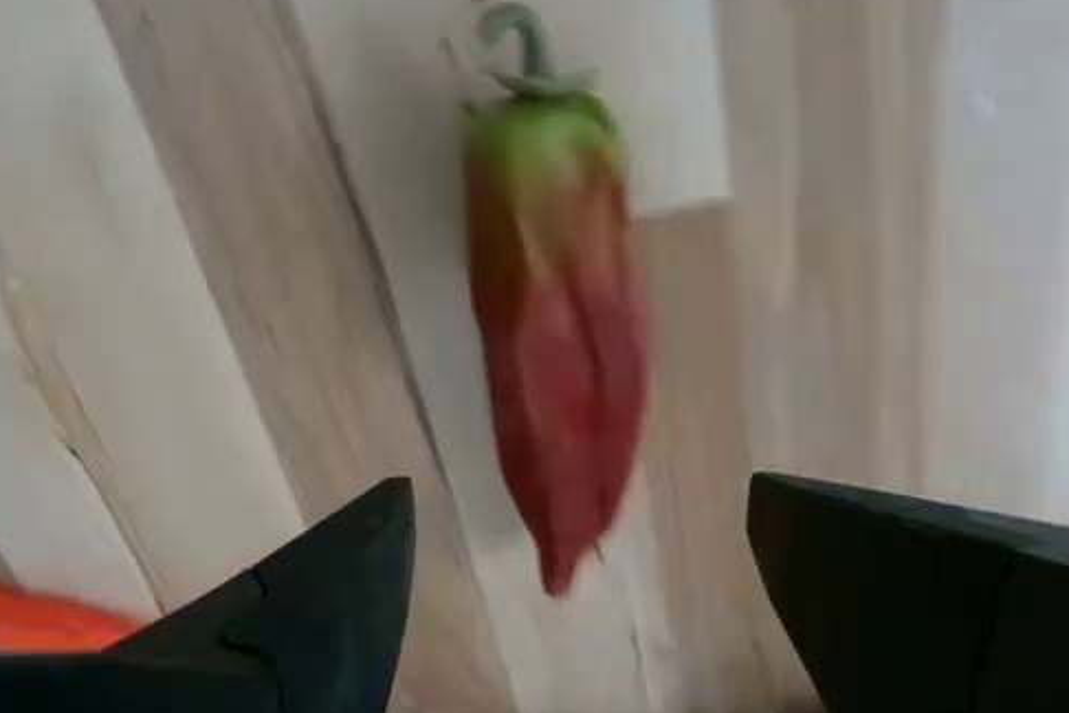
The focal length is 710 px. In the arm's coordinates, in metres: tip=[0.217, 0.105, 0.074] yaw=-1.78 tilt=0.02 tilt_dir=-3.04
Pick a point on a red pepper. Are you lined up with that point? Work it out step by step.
Red pepper: at (561, 399)
Where the gripper would land: (564, 368)
Error right in the picture ≈ -0.001 m
Error up in the picture ≈ -0.008 m
Picture right, in the arm's axes = (cos(yaw), sin(yaw)) = (cos(-1.78), sin(-1.78)) = (-0.208, -0.978)
Picture up, in the arm's axes = (-sin(yaw), cos(yaw)) = (0.978, -0.208)
Move = error right * picture right + error up * picture up = -0.001 * (-0.208, -0.978) + (-0.008) * (0.978, -0.208) = (-0.008, 0.003) m
New position = tip + move = (0.217, 0.105) + (-0.008, 0.003) = (0.209, 0.108) m
Length of the move = sqrt((-0.008)^2 + 0.003^2) = 0.009 m
Lined up (within 0.02 m)? 0.009 < 0.02, so yes
